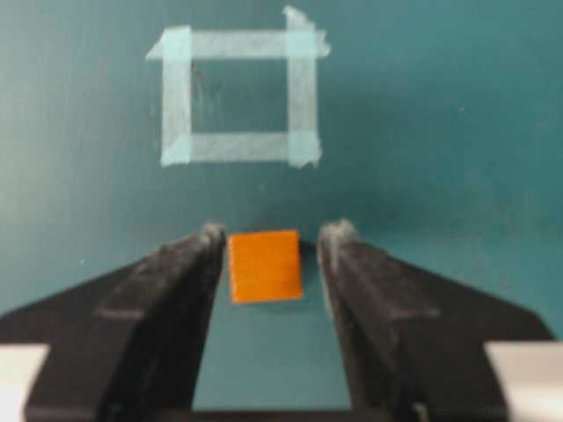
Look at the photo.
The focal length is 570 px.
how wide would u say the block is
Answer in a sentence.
The real-world width of the block is close to 0.024m.

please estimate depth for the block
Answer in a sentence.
From the viewpoint of this photo, the block is 0.198m away.

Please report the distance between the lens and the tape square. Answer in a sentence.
The tape square lies at roughly 0.243m from the camera.

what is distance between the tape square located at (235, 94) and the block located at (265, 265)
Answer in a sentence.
In the real scene, the tape square and the block are separated by 0.084m, point to point.

